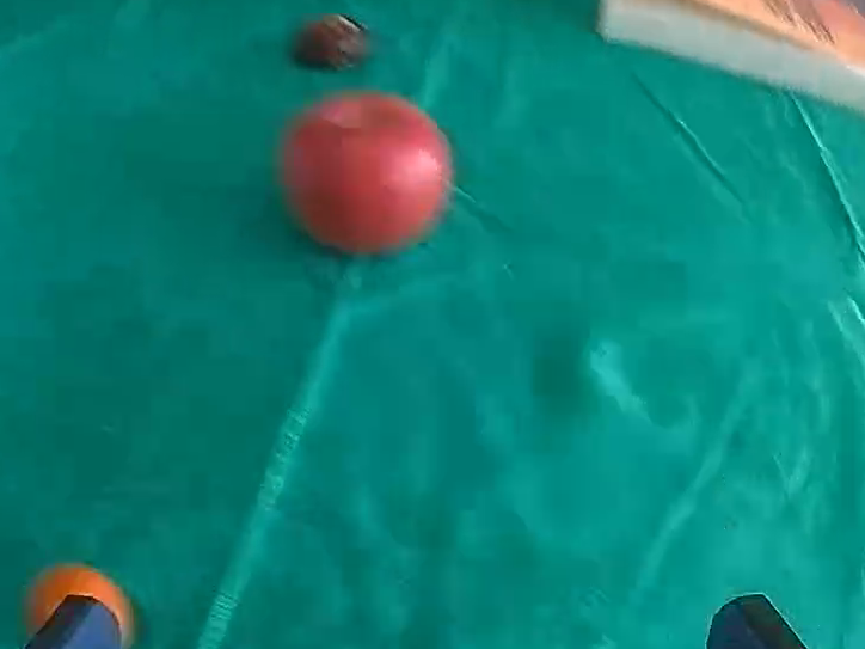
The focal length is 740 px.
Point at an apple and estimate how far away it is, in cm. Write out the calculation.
Pixel: (362, 164)
Edges: (280, 173), (451, 173)
Apparent size = 451 - 280 = 171 px
Physical size: about 6.7 cm
Depth = focal length * physical size / apparent size = 740 * 6.7 / 171 = 29.0 cm
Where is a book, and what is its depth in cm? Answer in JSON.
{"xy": [674, 1], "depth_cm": 40.8}
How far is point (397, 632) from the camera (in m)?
0.225
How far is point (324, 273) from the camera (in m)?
0.304
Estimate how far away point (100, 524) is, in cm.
24.2
